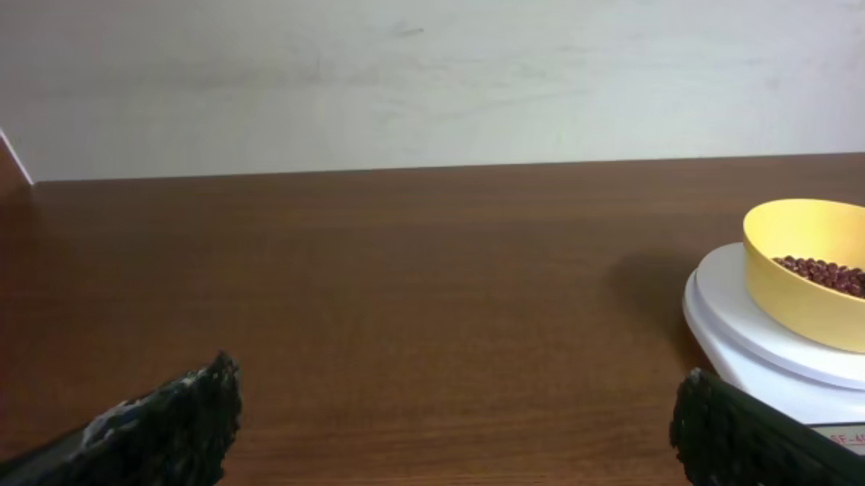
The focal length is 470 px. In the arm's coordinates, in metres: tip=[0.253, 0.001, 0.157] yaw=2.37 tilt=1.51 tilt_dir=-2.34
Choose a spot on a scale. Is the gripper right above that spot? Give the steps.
Scale: pixel (857, 393)
Where the gripper would land: below the picture
Gap right in the picture: about 0.217 m
Gap up in the picture: about 0.117 m
Picture right, in the arm's axes = (cos(yaw), sin(yaw)) = (cos(2.37), sin(2.37)) = (-0.717, 0.697)
Picture up, in the arm's axes = (-sin(yaw), cos(yaw)) = (-0.697, -0.717)
Move = gap right * picture right + gap up * picture up = 0.217 * (-0.717, 0.697) + 0.117 * (-0.697, -0.717) = (-0.237, 0.067) m
Goal = tip + move = (0.253, 0.001) + (-0.237, 0.067) = (0.016, 0.068) m
Distance to move = sqrt((-0.237)^2 + 0.067^2) = 0.246 m
Lined up (within 0.02 m)? 0.246 >= 0.02, so no
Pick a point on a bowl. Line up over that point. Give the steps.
Bowl: pixel (839, 232)
Where the gripper would land: below the picture
Gap right in the picture: about 0.263 m
Gap up in the picture: about 0.219 m
Picture right, in the arm's axes = (cos(yaw), sin(yaw)) = (cos(2.37), sin(2.37)) = (-0.717, 0.697)
Picture up, in the arm's axes = (-sin(yaw), cos(yaw)) = (-0.697, -0.717)
Move = gap right * picture right + gap up * picture up = 0.263 * (-0.717, 0.697) + 0.219 * (-0.697, -0.717) = (-0.341, 0.026) m
Goal = tip + move = (0.253, 0.001) + (-0.341, 0.026) = (-0.088, 0.027) m
Distance to move = sqrt((-0.341)^2 + 0.026^2) = 0.342 m
Already lined up (within 0.02 m)? 0.342 >= 0.02, so no
